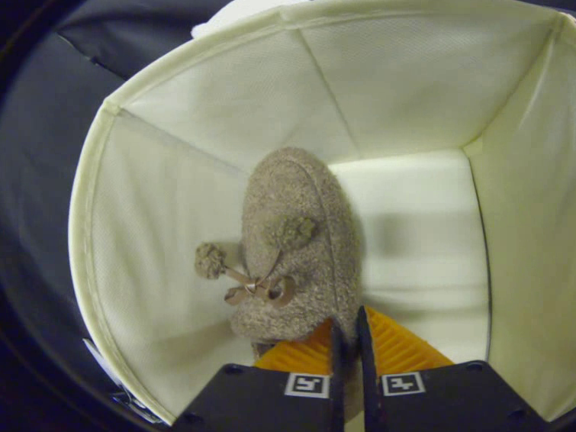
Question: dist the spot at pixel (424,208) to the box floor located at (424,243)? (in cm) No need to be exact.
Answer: 3 centimeters.

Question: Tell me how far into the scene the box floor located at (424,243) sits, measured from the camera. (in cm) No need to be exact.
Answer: 17 centimeters.

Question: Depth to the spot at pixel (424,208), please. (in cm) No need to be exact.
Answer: 17 centimeters.

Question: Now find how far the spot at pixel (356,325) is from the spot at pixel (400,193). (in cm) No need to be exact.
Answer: 12 centimeters.

